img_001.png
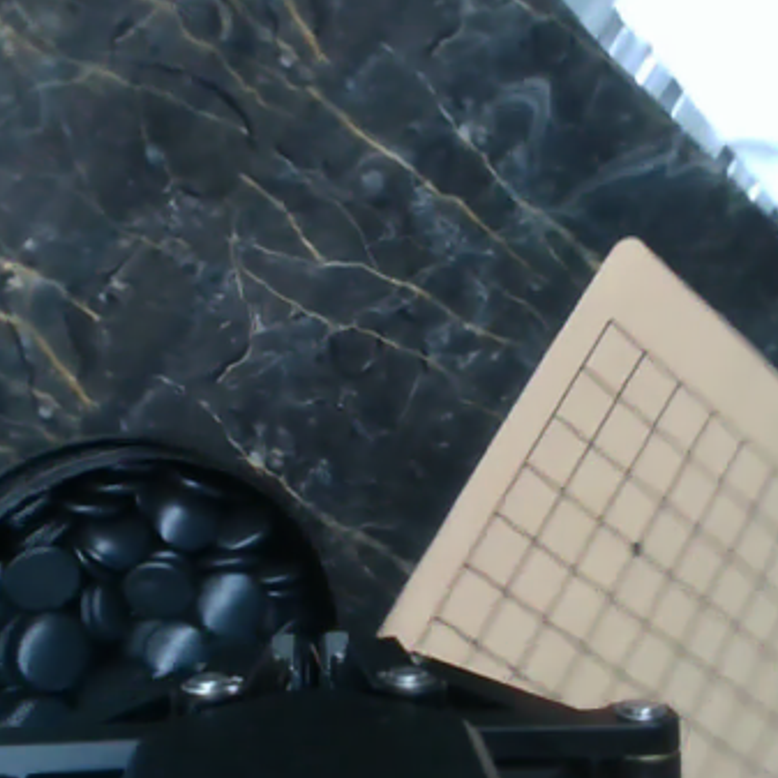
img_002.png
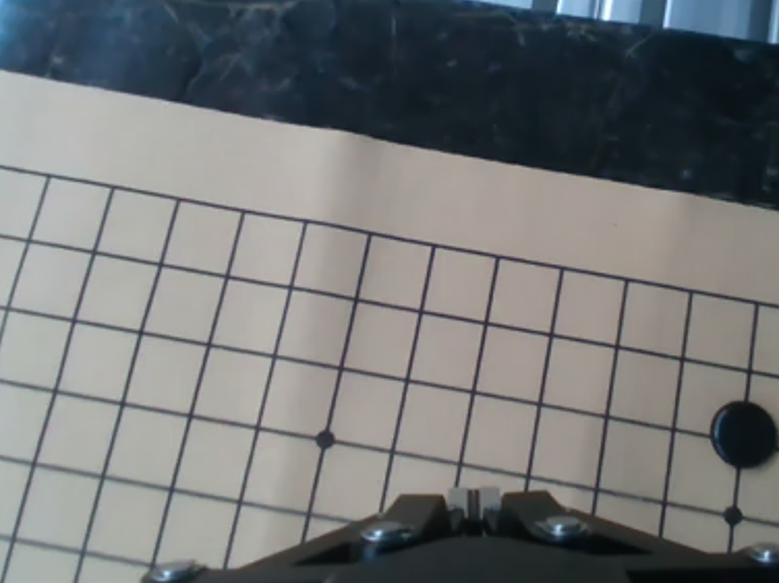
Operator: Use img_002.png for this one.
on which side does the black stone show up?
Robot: right
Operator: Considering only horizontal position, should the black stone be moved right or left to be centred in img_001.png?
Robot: right
